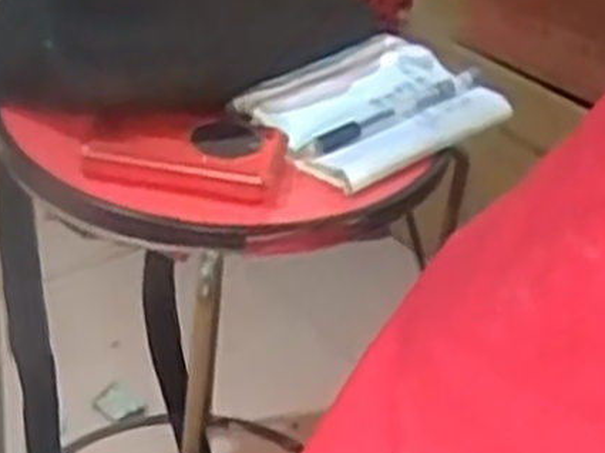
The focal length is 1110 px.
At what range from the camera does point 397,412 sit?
374 millimetres

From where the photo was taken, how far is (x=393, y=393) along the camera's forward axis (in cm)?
38.1

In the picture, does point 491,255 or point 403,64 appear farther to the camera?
point 403,64

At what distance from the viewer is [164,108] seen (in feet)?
2.19

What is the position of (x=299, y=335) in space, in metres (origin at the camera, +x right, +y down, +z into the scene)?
(-0.003, 0.125, 1.270)

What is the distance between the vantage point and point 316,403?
1320 millimetres

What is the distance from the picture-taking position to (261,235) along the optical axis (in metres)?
0.59

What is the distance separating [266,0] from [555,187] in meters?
0.46

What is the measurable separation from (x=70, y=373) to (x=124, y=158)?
1.969 feet

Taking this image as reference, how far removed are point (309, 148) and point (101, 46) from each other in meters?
0.14

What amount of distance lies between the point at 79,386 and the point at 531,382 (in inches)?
36.44

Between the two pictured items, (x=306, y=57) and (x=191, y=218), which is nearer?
(x=191, y=218)

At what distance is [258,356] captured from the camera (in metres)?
1.25

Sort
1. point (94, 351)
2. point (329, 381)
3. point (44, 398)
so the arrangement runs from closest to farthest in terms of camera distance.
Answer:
point (44, 398)
point (94, 351)
point (329, 381)

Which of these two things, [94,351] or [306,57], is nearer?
[306,57]

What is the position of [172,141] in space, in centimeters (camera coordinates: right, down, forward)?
(-7.4, -4.8, 63.1)

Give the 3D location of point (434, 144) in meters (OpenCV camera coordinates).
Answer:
(0.078, -0.048, 0.662)

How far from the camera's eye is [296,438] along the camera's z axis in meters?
1.13

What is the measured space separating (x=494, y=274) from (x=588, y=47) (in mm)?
858

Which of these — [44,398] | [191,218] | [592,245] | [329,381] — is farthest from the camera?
[329,381]

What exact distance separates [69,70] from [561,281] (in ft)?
1.37

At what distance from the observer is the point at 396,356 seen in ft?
1.27

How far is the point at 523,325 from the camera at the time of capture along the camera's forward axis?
12.41 inches
